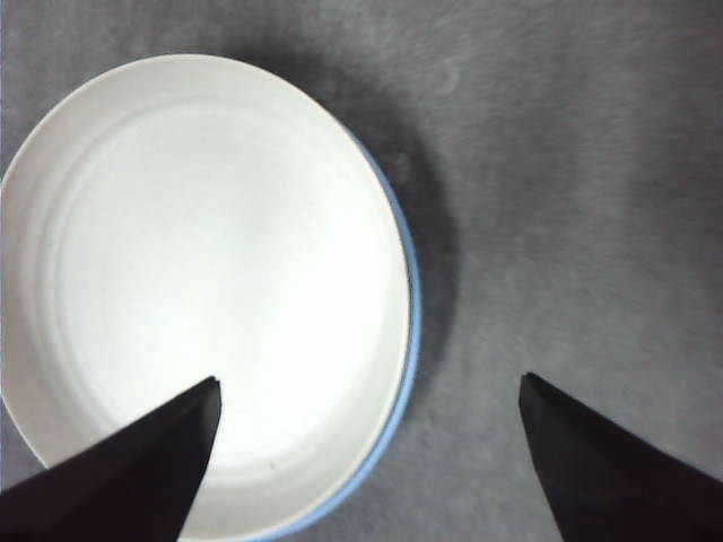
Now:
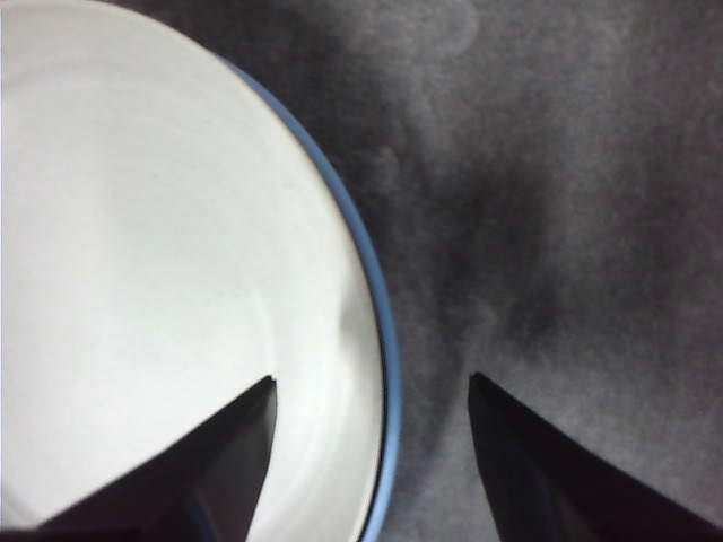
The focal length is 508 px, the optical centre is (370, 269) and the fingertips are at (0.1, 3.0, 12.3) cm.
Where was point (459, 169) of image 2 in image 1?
[449, 166]
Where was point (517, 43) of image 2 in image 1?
[484, 87]
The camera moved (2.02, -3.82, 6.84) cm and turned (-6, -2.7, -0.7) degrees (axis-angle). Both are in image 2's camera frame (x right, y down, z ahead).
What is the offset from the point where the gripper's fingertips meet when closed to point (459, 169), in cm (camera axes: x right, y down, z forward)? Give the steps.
Same point in image 1: (449, 166)
Lens distortion: small
With the camera's turn undone = (449, 166) rotated by (6, 2.7, 0.7) degrees = (478, 109)
Parallax in y = 109 - 169 = -60 px
Pixels from centre = 109 - 269 = -160 px
Depth = (focal length * move down - pixels from centre * move ahead) / parallax = (508 * (-3.82) - (-160) * 6.84) / (-60) = (-1940.56 - (-1094.4)) / (-60) = -846.16 / (-60) = 14.1 cm
Right of the camera = (x - centre x) * depth / focal length = (459 - 370) * 14.1 / 508 = 2.5 cm
Down from the camera = (y - centre y) * depth / focal length = (169 - 269) * 14.1 / 508 = -2.8 cm
Offset = (right, down, depth) - fingertips = (2.5, -2.8, 14.1) - (0.1, 3.0, 12.3) = (2.4, -5.8, 1.8) cm
Between the fingers? no
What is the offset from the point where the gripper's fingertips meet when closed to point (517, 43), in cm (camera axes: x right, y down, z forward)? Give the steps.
Same point in image 1: (484, 87)
Lens distortion: small
With the camera's turn undone = (484, 87) rotated by (6, 2.7, 0.7) degrees = (518, 23)
Parallax in y = 23 - 43 = -20 px
Pixels from centre = 23 - 269 = -246 px
Depth = (focal length * move down - pixels from centre * move ahead) / parallax = (508 * (-3.82) - (-246) * 6.84) / (-20) = (-1940.56 - (-1682.64)) / (-20) = -257.92 / (-20) = 12.9 cm
Right of the camera = (x - centre x) * depth / focal length = (517 - 370) * 12.9 / 508 = 3.7 cm
Down from the camera = (y - centre y) * depth / focal length = (43 - 269) * 12.9 / 508 = -5.7 cm
Offset = (right, down, depth) - fingertips = (3.7, -5.7, 12.9) - (0.1, 3.0, 12.3) = (3.6, -8.7, 0.6) cm
Between the fingers? no
